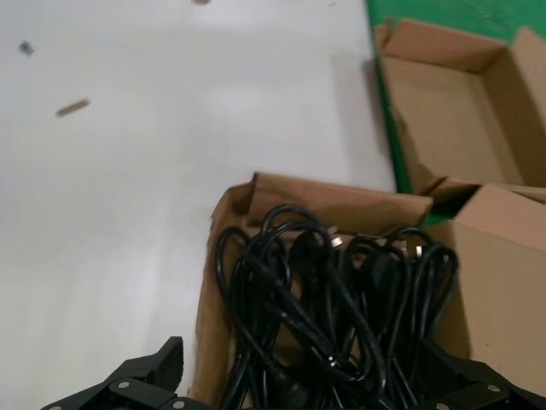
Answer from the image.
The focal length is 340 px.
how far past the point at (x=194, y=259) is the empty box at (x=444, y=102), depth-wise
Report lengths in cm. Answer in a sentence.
It's 16.0 cm deeper.
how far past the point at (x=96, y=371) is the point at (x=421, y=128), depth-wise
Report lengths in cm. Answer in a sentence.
It's 18.1 cm deeper.
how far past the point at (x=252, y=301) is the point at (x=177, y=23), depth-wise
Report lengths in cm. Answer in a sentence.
It's 15.8 cm deeper.
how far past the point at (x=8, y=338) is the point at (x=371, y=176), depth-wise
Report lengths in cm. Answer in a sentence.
It's 14.0 cm deeper.
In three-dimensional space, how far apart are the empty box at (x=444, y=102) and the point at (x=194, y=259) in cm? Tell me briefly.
Straight line: 39.8 cm.
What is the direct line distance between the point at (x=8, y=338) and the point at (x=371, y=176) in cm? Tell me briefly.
Somewhere around 36.6 cm.
